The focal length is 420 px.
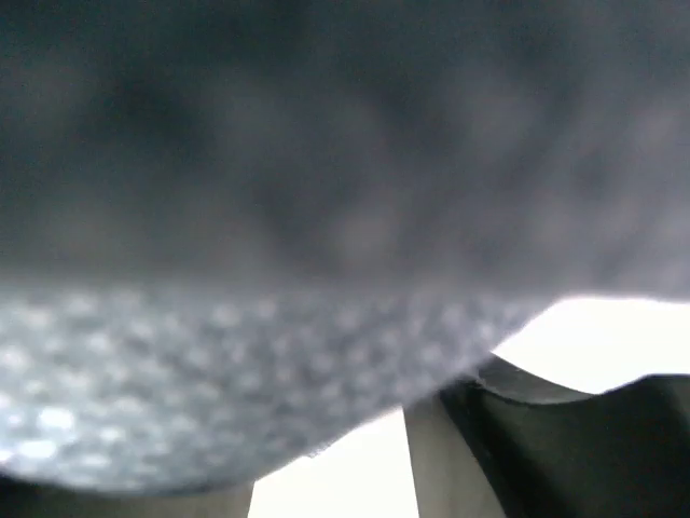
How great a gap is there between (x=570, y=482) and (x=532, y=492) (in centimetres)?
1.1

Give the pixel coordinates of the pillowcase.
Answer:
[323, 140]

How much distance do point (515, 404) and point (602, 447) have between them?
1.5cm

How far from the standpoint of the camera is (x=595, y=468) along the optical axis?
1.72 inches

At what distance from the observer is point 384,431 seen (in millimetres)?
189

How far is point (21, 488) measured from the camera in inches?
1.58

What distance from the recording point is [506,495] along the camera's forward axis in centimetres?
6.5

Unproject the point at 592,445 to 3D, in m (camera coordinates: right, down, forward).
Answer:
(0.026, 0.020, 0.044)

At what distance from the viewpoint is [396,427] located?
0.622 feet

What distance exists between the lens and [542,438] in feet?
0.17

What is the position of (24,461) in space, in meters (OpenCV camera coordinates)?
(-0.030, 0.019, 0.039)

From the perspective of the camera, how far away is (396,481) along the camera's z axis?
0.20 meters

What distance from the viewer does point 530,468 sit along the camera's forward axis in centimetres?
5.7
